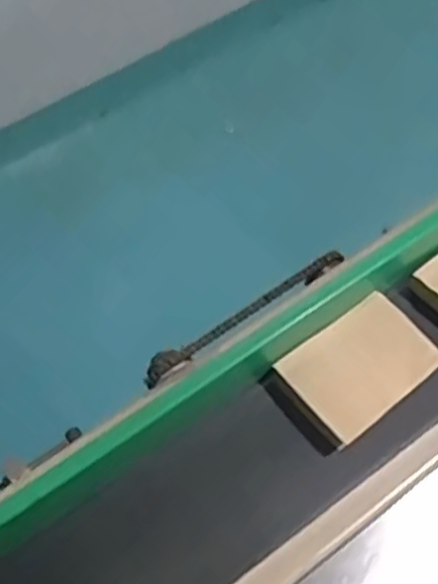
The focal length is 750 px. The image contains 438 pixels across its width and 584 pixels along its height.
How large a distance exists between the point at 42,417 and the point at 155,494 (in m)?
0.817

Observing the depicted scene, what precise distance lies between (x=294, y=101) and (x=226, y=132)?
25.6 cm

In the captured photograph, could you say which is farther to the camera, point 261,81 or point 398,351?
point 261,81

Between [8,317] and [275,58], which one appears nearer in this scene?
[8,317]

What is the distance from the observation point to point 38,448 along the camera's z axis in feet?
4.389

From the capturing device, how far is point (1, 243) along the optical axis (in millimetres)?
1343

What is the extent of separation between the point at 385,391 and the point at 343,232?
220.5 centimetres

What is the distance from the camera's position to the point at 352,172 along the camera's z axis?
2.647 meters

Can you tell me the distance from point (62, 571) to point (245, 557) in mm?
140

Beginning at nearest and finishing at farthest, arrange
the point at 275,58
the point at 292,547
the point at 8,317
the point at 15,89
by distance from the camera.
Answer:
the point at 292,547 → the point at 8,317 → the point at 15,89 → the point at 275,58

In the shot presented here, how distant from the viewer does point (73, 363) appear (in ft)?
4.571

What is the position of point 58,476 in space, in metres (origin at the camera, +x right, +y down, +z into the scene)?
(-0.099, 0.114, 0.462)

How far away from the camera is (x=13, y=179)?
1.383 m

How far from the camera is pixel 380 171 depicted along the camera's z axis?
8.640 ft

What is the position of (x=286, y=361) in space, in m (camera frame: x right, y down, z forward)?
(0.048, 0.049, 0.527)

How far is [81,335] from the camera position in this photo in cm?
141.2

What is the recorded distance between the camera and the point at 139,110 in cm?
229.3

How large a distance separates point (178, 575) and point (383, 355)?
0.227 meters

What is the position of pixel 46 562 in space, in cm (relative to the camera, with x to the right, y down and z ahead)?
(-12.4, 19.3, 53.0)

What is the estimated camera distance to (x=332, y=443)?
20.39 inches

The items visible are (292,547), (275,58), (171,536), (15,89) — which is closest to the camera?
(292,547)

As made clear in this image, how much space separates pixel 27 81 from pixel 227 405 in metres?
1.239
